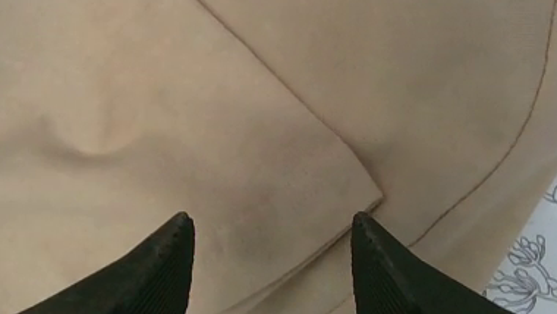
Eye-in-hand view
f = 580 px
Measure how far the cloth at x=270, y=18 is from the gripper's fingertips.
The gap is 0.072 meters.

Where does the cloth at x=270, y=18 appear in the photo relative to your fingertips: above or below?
In the photo, the cloth at x=270, y=18 is above the fingertips.

